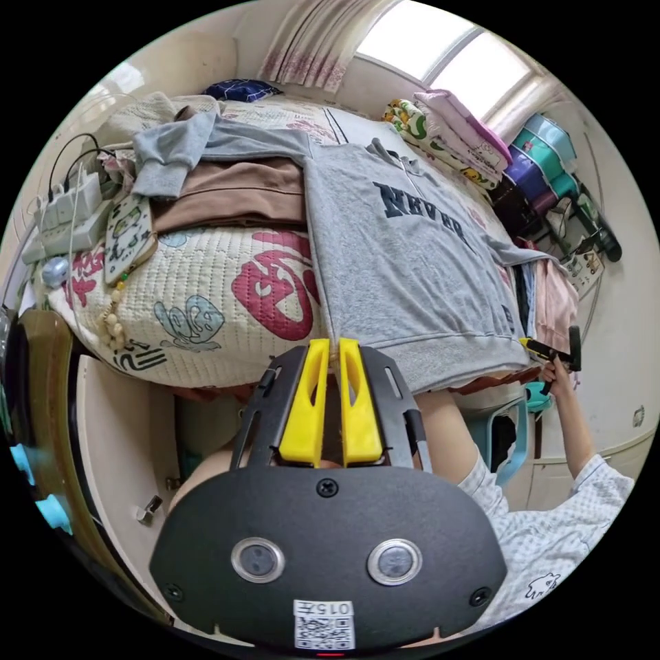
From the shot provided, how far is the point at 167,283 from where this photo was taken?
206 mm

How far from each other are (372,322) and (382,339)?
31 millimetres

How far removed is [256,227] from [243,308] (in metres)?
0.170

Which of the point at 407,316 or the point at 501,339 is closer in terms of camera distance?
the point at 407,316

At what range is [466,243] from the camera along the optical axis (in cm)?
54.3

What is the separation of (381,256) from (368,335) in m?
0.186

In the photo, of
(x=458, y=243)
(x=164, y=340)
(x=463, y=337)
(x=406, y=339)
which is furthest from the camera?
(x=458, y=243)

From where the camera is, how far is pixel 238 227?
0.290m

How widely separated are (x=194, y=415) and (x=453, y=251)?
1.079 metres

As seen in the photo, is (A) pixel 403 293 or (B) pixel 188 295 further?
(A) pixel 403 293

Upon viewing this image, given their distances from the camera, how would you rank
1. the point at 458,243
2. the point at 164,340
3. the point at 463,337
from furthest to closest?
the point at 458,243 > the point at 463,337 > the point at 164,340

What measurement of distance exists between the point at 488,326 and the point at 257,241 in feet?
1.965

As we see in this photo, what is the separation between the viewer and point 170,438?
459 millimetres

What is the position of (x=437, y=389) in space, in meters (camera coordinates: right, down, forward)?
(0.200, 0.101, 0.323)

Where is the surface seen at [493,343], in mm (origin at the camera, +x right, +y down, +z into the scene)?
(450, 21, 424)

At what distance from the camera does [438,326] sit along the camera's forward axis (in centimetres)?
35.7

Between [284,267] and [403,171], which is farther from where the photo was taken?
[403,171]

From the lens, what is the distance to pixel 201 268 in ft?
0.751

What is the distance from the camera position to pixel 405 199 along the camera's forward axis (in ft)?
1.596

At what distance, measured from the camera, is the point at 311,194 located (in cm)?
32.8

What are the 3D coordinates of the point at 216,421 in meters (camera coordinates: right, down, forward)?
(-0.457, 0.341, 0.640)

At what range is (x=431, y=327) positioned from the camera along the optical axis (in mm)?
347

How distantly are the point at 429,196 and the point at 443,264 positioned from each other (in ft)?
1.279
